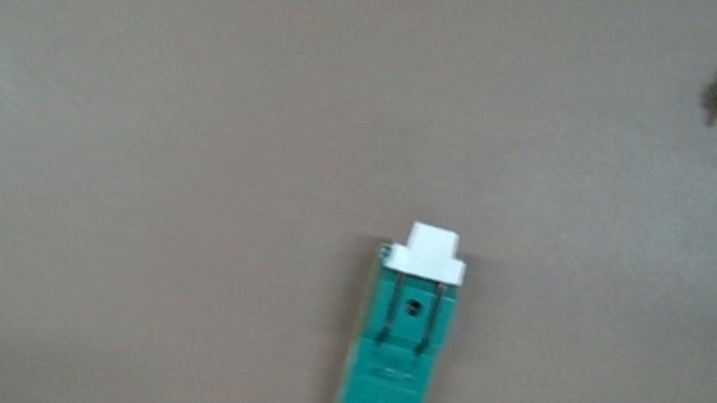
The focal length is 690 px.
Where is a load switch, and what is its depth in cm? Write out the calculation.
Pixel: (404, 370)
Edges: (358, 334), (437, 358)
Span in pixels = sqrt((437 - 358)**2 + (358 - 334)**2) = 83 px
Real span ~ 4.4 cm
Depth = focal length * real span / span in pixels = 690 * 4.4 / 83 = 36.6 cm
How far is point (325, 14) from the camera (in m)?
0.40
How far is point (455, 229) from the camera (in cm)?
40.0
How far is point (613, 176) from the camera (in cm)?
39.9
